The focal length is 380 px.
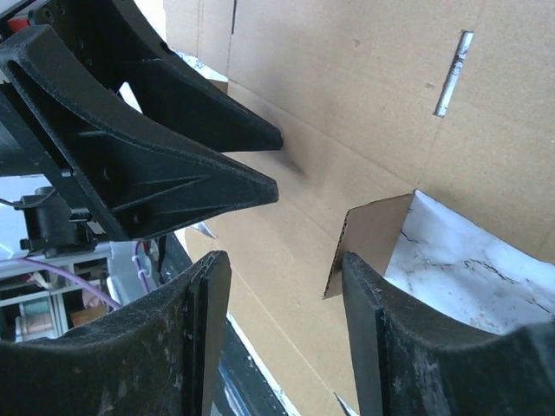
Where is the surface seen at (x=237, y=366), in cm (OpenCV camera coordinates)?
(-3.7, 14.8, 35.2)

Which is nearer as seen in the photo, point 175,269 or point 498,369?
point 498,369

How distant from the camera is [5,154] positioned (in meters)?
0.179

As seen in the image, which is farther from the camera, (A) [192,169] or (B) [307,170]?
(B) [307,170]

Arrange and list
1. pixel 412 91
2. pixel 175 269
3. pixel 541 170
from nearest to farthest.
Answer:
pixel 541 170 < pixel 412 91 < pixel 175 269

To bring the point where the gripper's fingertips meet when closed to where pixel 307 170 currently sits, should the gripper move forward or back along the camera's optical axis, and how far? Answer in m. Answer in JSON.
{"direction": "forward", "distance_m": 0.065}

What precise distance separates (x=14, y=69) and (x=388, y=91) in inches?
5.47

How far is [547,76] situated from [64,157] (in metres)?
0.176

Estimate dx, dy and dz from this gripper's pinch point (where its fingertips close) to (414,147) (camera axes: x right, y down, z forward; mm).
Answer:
(53, -45, 2)

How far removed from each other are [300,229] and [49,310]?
9.388ft

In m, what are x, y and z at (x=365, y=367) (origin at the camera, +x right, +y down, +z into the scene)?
(0.022, 0.041, 0.094)

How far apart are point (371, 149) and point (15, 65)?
0.458 ft

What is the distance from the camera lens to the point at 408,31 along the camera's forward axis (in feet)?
0.478

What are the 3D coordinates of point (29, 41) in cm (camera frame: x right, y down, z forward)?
(-8.4, -5.7, 13.2)

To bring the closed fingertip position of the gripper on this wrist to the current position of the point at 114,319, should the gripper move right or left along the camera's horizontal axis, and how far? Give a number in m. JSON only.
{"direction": "left", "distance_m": 0.038}

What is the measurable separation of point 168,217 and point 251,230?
0.092 m

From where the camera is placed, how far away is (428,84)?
14.1 cm

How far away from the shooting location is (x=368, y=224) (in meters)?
0.148

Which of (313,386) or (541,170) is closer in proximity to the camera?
(541,170)

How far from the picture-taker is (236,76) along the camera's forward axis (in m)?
0.267

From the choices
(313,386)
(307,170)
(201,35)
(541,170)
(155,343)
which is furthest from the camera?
(201,35)

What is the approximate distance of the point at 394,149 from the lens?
16.0cm

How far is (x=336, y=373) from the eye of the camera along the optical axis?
21.9 cm

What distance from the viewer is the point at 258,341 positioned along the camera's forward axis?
0.983 ft

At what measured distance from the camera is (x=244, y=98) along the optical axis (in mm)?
262

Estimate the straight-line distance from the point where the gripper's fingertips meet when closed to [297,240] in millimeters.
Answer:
84

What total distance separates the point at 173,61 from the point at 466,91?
14.5 cm
